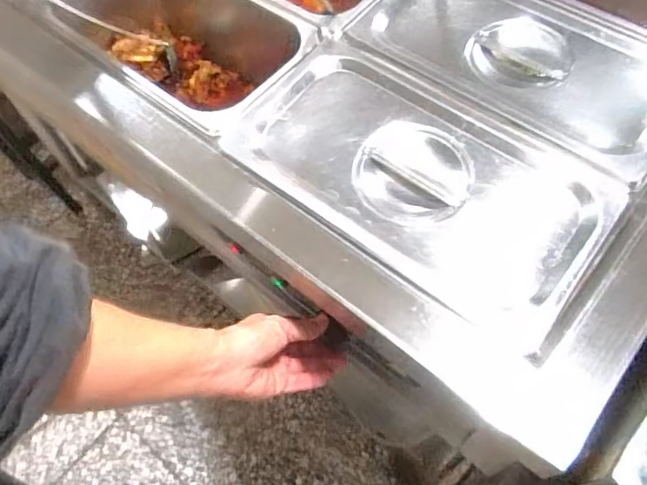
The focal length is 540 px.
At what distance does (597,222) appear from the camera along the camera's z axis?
0.442 meters

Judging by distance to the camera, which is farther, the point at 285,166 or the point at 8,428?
the point at 285,166

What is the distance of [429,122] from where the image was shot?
19.74 inches

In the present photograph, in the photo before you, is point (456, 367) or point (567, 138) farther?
point (567, 138)

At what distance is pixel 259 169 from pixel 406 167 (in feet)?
0.431

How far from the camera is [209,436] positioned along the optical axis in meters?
1.136

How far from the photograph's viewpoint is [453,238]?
0.450 metres

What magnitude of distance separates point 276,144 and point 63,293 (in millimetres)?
240

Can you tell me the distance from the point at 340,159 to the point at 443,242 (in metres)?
0.119

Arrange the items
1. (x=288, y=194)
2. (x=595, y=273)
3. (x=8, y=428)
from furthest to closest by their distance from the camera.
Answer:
(x=288, y=194) > (x=595, y=273) > (x=8, y=428)

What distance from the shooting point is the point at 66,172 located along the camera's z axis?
4.184ft

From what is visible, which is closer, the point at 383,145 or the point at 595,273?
the point at 595,273

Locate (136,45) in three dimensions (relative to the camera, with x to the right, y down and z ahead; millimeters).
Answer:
(-247, -259, 713)

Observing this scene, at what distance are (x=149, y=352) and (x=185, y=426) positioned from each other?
0.830 m

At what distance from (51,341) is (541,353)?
33.0 cm

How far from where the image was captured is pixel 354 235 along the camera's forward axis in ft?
1.487

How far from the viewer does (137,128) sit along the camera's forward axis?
0.530 metres

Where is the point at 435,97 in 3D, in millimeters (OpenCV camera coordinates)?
(106, -138, 515)

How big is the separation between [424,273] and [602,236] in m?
0.147

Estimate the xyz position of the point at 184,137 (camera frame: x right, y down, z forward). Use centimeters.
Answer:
(-13.3, -10.0, 51.8)

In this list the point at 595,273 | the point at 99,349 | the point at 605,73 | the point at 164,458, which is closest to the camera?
the point at 99,349

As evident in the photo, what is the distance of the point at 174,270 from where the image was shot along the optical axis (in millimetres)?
1116

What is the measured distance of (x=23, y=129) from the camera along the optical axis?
1.173 meters
